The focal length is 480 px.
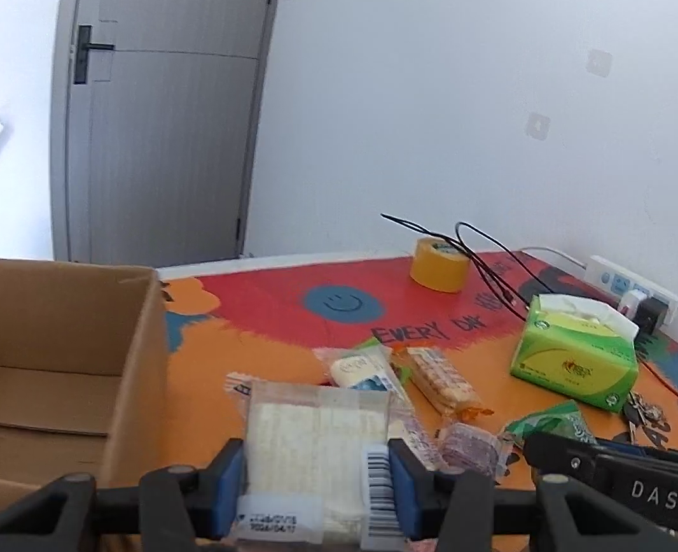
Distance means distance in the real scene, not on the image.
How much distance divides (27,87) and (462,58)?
1.489m

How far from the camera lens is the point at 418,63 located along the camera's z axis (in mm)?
1181

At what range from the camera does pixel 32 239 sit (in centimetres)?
163.2

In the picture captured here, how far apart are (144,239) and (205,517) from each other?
2.033 metres

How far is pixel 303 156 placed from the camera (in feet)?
5.607

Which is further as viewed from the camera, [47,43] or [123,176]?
[123,176]

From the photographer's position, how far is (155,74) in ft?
5.464

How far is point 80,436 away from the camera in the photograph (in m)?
0.278

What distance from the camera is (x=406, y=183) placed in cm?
127.4

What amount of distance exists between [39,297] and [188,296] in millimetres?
208

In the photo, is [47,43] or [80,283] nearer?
[80,283]

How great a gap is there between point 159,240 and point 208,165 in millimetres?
390

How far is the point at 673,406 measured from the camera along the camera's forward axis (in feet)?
1.569

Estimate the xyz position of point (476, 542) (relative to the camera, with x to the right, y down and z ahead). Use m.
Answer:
(0.024, 0.043, 0.068)

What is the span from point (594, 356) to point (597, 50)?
2.254 ft

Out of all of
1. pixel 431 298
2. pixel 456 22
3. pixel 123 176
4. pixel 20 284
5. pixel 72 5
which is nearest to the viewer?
pixel 20 284

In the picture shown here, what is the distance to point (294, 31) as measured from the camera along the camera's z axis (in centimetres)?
168.7

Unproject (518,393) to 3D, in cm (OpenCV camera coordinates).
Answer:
(18.3, 11.5, 44.6)

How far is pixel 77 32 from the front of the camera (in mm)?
1410

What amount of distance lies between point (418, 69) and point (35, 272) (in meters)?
1.134

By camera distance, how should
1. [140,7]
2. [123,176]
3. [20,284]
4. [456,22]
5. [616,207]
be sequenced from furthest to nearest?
[123,176], [140,7], [456,22], [616,207], [20,284]

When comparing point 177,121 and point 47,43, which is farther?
point 177,121

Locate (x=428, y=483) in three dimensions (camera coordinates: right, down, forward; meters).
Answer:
(0.023, 0.050, 0.107)
